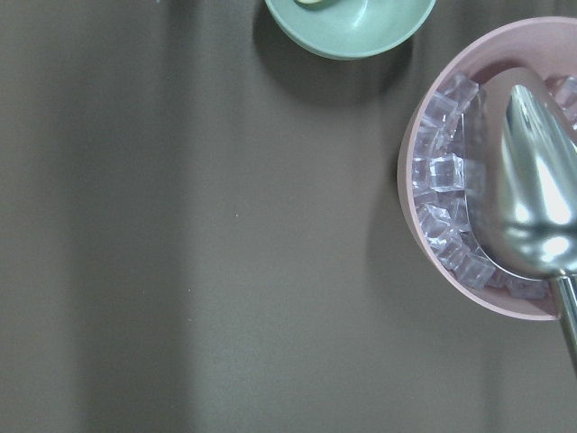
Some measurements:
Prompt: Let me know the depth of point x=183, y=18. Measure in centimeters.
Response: Depth: 33.3 cm.

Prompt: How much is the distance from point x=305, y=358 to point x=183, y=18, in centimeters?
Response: Looks like 29.8 cm.

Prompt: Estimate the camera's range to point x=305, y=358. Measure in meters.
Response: Approximately 0.359 m.

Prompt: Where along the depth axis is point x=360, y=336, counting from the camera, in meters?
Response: It's 0.362 m away.

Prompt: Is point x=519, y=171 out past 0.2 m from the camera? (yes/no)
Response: yes

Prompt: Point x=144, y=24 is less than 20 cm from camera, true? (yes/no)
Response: no

